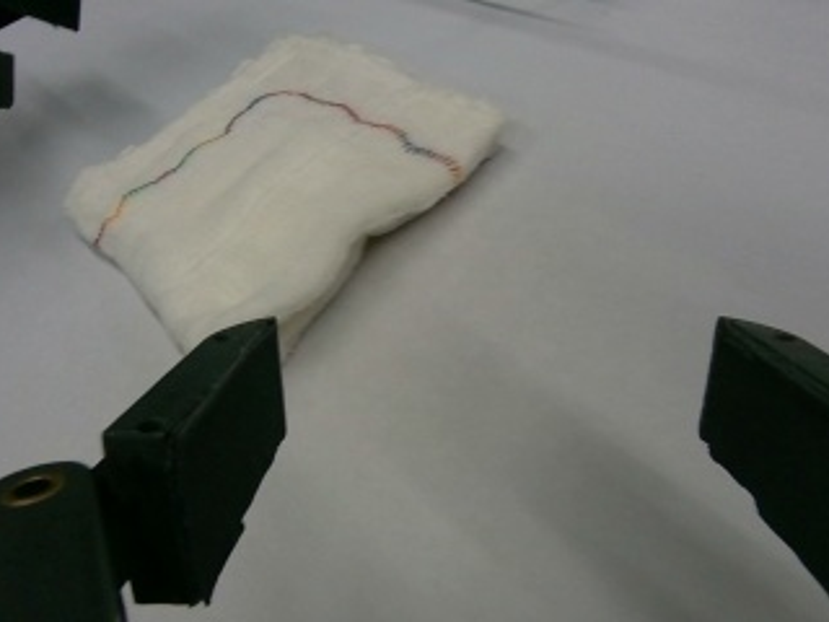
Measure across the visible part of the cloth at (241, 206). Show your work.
Real size ≈ 13.5 cm
Opposite edges: (148, 299), (388, 62)
Size in the image = √((388 − 148)² + (299 − 62)²) = 337 px
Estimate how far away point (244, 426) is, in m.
0.082
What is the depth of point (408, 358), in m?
0.169
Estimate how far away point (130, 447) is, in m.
0.063
